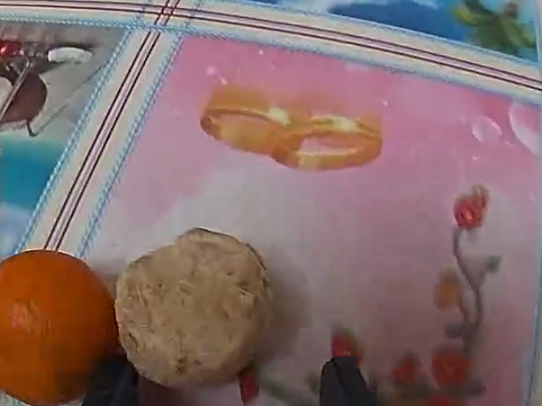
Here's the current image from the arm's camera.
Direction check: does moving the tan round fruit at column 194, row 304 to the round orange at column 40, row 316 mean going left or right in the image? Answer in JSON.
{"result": "left"}
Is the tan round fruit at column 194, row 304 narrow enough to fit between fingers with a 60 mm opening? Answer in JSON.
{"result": true}
